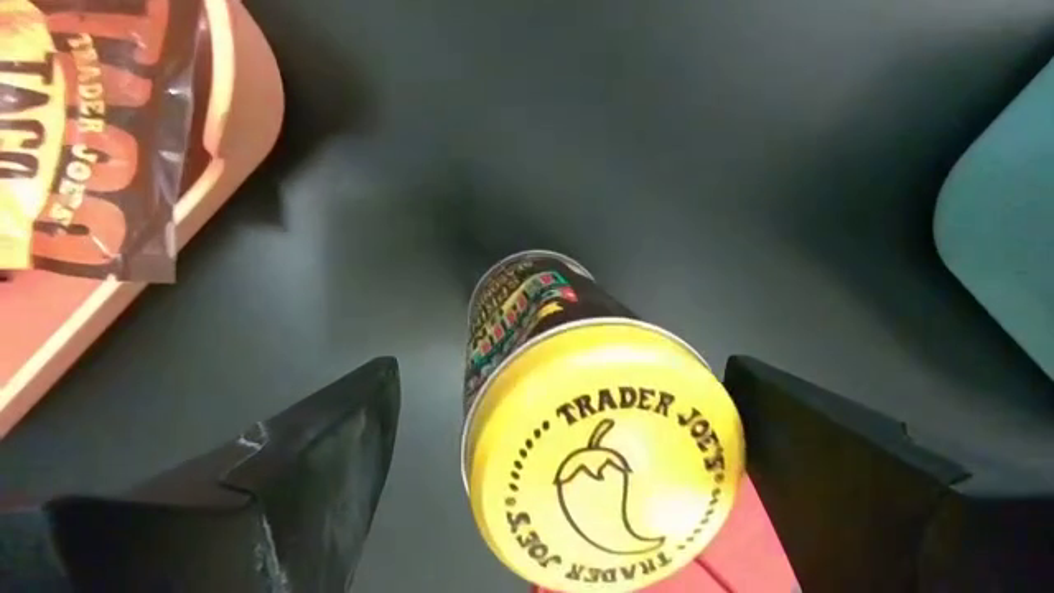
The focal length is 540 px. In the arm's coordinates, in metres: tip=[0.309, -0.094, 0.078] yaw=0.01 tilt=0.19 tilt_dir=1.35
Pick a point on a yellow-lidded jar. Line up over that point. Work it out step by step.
Yellow-lidded jar: pixel (601, 453)
Going straight down, the gripper lands at: (579, 382)
Gap right in the picture ≈ 0.000 m
Gap up in the picture ≈ -0.003 m
Picture right, in the arm's axes = (cos(yaw), sin(yaw)) = (cos(0.01), sin(0.01)) = (1.000, 0.010)
Picture up, in the arm's axes = (-sin(yaw), cos(yaw)) = (-0.010, 1.000)
Move = gap right · picture right + gap up · picture up = 0.000 · (1.000, 0.010) + (-0.003) · (-0.010, 1.000) = (0.000, -0.003) m
Target = tip + move = (0.309, -0.094) + (0.000, -0.003) = (0.309, -0.097) m
Distance to move = √(0.000² + (-0.003)²) = 0.003 m
Lined up already (within 0.02 m)? 0.003 < 0.02, so yes
